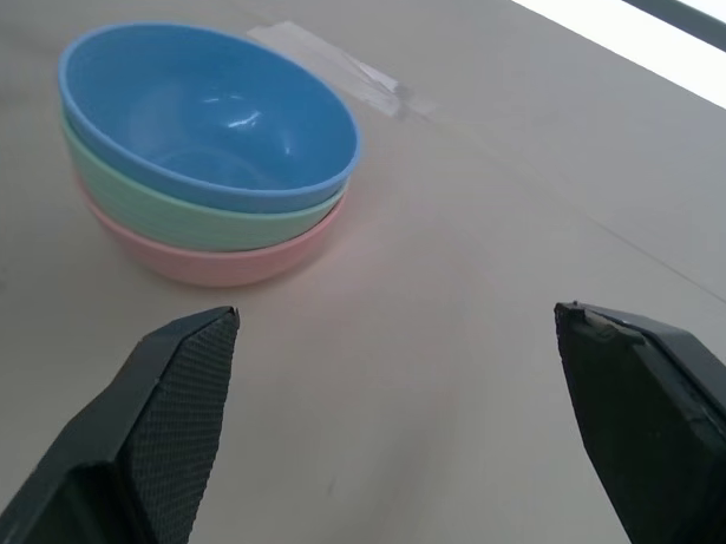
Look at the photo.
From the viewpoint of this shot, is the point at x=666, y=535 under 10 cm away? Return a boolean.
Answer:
True
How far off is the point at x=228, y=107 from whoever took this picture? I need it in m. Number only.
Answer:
0.282
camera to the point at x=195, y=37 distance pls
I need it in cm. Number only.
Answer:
25.5
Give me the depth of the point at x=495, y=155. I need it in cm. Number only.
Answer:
41.1
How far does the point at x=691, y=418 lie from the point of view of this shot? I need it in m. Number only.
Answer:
0.061
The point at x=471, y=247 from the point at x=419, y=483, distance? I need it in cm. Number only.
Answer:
17.0
